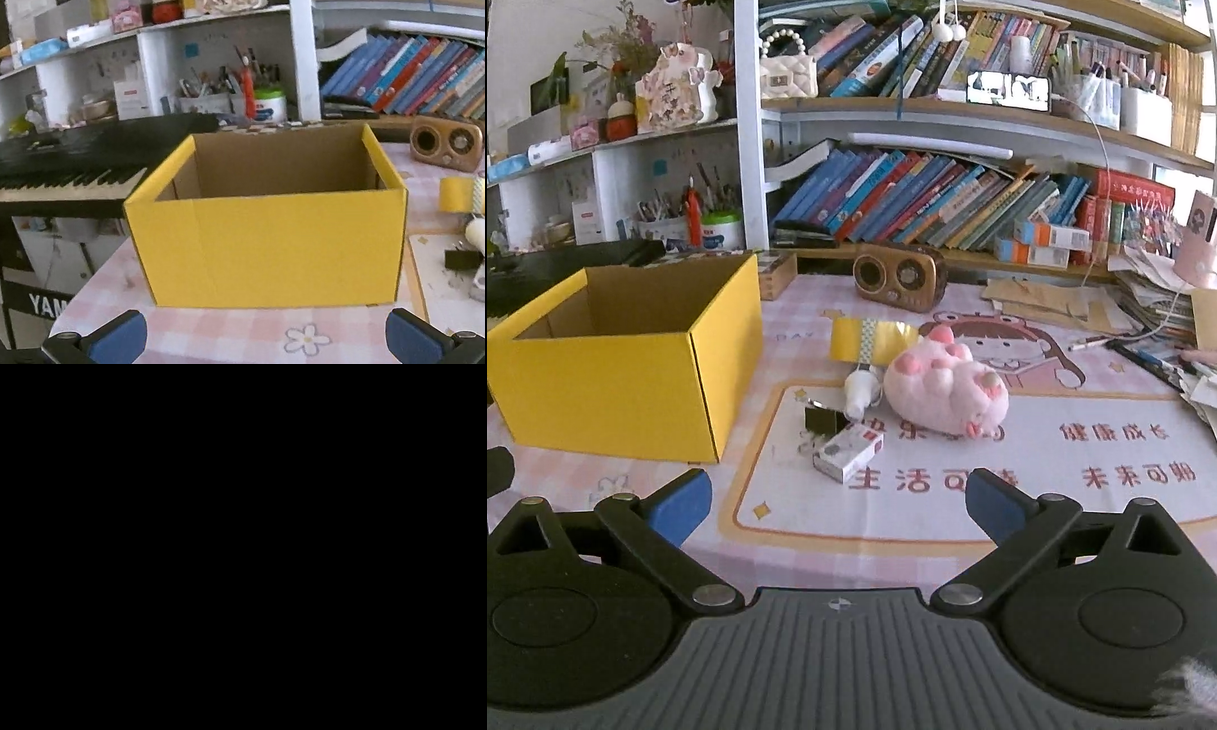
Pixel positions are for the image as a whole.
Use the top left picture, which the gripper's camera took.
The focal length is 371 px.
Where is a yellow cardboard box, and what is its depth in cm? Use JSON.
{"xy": [271, 248], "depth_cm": 30.5}
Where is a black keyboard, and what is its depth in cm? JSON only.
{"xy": [68, 174], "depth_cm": 72.3}
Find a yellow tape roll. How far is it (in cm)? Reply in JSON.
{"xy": [469, 194], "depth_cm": 38.2}
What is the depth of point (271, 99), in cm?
82.6
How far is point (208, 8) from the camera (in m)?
0.675
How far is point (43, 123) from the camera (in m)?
1.029
